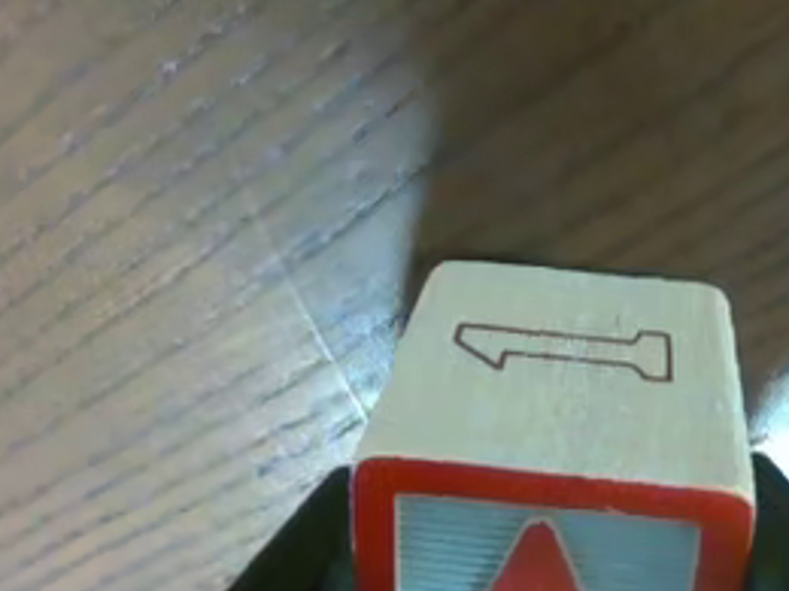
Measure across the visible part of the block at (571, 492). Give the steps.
Physical span ≈ 3.0 cm
Opposite edges: (353, 492), (751, 492)
Apparent span = 751 − 353 = 398 px
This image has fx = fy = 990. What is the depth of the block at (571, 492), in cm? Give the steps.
Depth = focal length × physical span / apparent span = 990 × 3.0 / 398 = 7.5 cm
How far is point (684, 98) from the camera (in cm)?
8.8
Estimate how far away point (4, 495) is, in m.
0.12
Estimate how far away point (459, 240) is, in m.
0.10
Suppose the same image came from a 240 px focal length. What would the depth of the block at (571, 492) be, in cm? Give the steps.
Depth = focal length × physical span / apparent span = 240 × 3.0 / 398 = 1.8 cm
